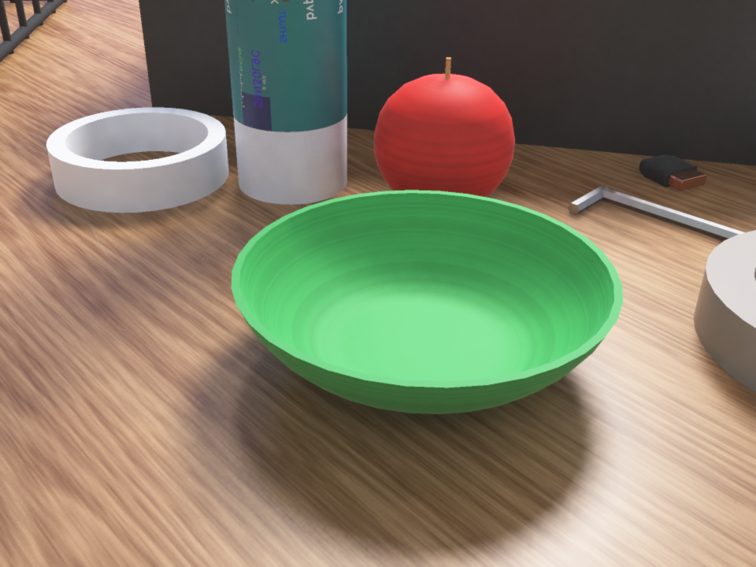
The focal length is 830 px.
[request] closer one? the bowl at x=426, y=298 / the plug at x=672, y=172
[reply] bowl
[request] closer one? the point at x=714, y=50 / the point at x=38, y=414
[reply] point at x=38, y=414
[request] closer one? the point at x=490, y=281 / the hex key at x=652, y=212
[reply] point at x=490, y=281
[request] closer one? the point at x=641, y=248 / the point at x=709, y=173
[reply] point at x=641, y=248
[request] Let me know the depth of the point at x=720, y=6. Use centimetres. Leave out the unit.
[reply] 45.5
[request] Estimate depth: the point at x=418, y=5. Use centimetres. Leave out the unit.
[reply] 49.1
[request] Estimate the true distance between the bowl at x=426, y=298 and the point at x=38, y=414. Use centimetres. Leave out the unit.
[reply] 15.7
